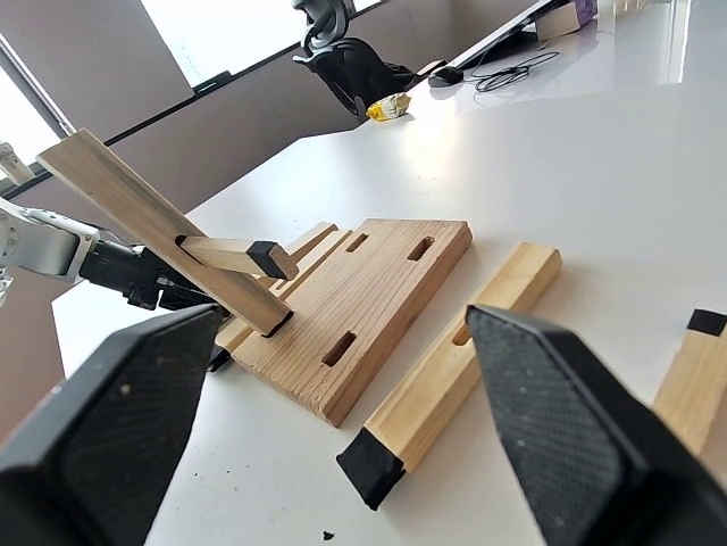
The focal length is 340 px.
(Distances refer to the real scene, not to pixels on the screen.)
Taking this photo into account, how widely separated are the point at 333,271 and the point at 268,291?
0.256 feet

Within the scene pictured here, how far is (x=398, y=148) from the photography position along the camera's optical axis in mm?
636

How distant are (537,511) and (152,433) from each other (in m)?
0.08

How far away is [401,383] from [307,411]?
0.08m

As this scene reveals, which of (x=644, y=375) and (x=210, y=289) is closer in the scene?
(x=644, y=375)

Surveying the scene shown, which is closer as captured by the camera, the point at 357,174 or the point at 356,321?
the point at 356,321

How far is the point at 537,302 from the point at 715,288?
100 millimetres

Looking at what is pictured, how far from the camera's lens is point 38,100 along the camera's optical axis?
1.01m

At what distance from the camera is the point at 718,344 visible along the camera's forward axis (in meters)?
0.18

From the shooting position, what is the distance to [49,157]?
0.22m

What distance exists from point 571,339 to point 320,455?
0.21 metres

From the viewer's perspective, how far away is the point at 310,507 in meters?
0.21

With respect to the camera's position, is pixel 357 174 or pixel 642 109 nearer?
pixel 642 109

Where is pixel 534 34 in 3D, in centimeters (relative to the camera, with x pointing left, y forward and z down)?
(-43.5, 83.2, -62.4)

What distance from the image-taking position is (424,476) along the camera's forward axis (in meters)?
0.20

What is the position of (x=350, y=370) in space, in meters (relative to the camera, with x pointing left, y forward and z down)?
(0.003, 0.251, 0.056)

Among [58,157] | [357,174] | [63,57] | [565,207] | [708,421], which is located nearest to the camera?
[708,421]

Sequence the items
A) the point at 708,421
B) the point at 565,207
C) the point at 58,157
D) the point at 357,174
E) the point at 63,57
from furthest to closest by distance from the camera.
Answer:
the point at 63,57
the point at 357,174
the point at 565,207
the point at 58,157
the point at 708,421

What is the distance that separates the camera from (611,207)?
12.02 inches

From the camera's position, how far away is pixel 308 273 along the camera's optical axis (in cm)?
38.9

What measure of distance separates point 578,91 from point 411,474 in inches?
23.47

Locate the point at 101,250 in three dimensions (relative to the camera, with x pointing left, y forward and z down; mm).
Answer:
(241, 330, -40)

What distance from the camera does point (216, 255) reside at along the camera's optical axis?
9.19 inches
